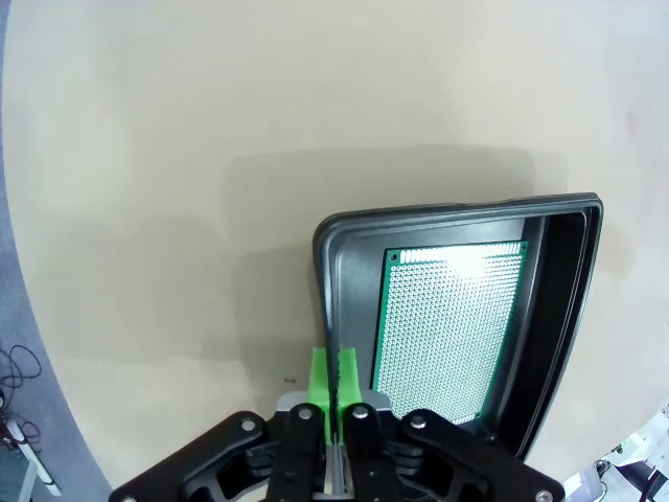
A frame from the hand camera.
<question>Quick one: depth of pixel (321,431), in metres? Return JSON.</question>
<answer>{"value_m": 0.101}</answer>
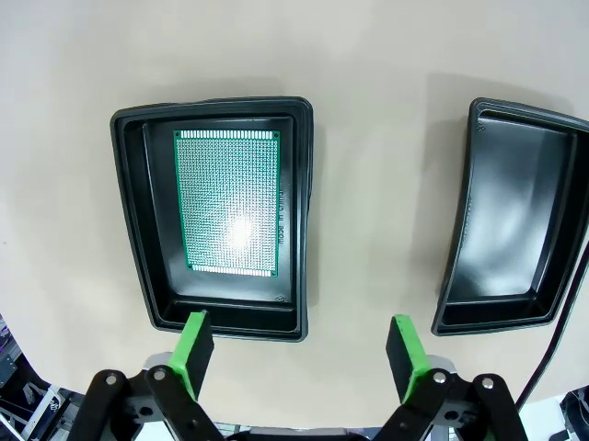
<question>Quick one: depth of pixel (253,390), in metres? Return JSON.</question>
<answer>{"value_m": 0.344}</answer>
